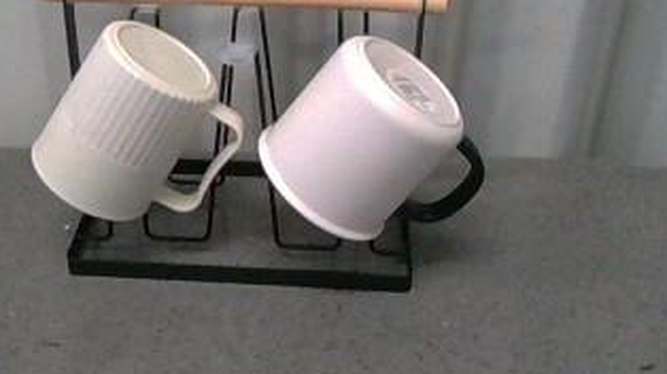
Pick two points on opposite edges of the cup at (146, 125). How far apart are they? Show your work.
Real size: about 11.4 cm
Edge pixels: (88, 213), (194, 54)
Size in pixels = sqrt((194 - 88)^2 + (213 - 54)^2) = 191 px
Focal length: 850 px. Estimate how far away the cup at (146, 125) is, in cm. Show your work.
Depth = focal length * real size / size in pixels = 850 * 11.4 / 191 = 50.7 cm
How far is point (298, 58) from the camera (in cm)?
59.7
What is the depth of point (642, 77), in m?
0.690
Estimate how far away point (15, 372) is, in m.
0.479
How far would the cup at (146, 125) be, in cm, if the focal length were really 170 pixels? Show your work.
Depth = focal length * real size / size in pixels = 170 * 11.4 / 191 = 10.1 cm
